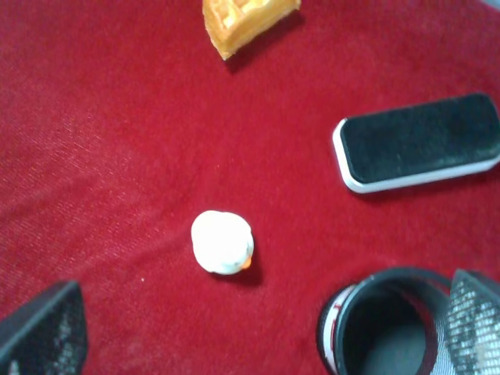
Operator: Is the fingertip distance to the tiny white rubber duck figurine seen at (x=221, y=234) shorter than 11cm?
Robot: No
